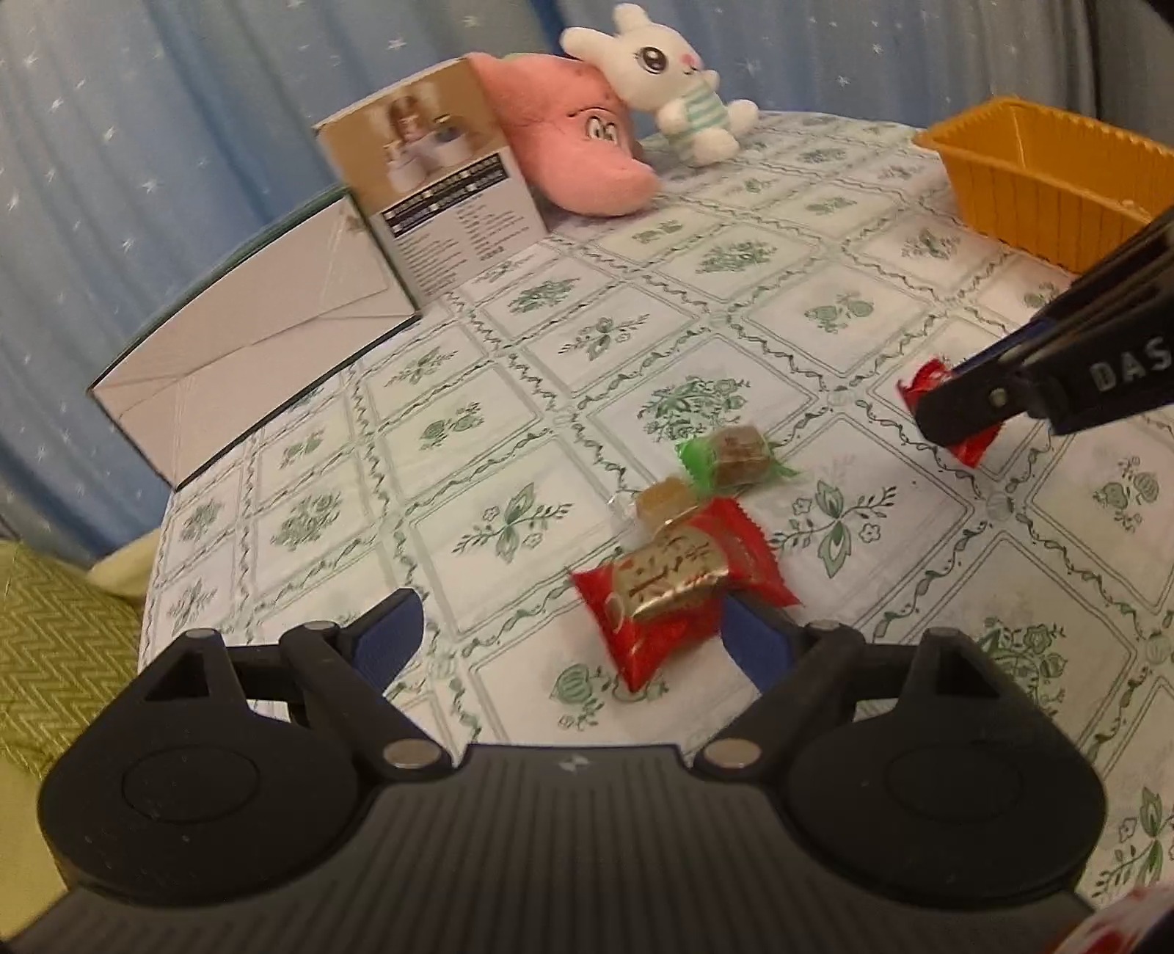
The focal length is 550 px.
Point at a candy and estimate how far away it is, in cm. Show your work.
Location: (727, 459)
Opposite edges: (686, 469), (770, 448)
Span in the image = sqrt((770 - 686)**2 + (469 - 448)**2) = 87 px
Actual span ~ 3.3 cm
Depth = focal length * actual span / span in the image = 550 * 3.3 / 87 = 20.9 cm
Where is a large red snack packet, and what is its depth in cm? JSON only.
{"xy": [654, 601], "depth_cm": 16.0}
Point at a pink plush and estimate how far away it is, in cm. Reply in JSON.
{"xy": [569, 127], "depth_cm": 42.1}
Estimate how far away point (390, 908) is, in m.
0.036
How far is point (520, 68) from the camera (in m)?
0.403
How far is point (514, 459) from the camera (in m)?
0.267
